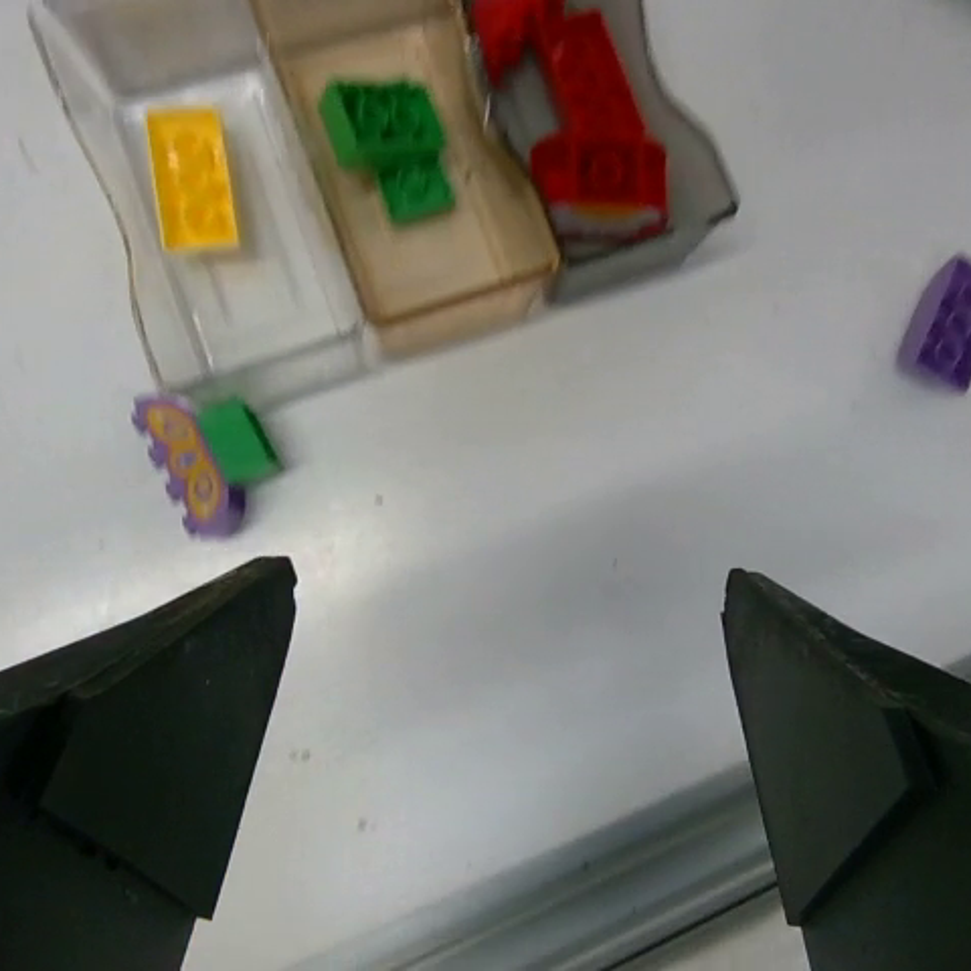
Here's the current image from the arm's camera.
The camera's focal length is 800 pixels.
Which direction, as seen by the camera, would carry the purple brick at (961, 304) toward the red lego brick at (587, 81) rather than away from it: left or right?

left

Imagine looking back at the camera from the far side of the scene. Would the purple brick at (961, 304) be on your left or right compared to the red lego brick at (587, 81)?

left

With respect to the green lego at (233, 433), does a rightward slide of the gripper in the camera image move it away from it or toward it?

away from it

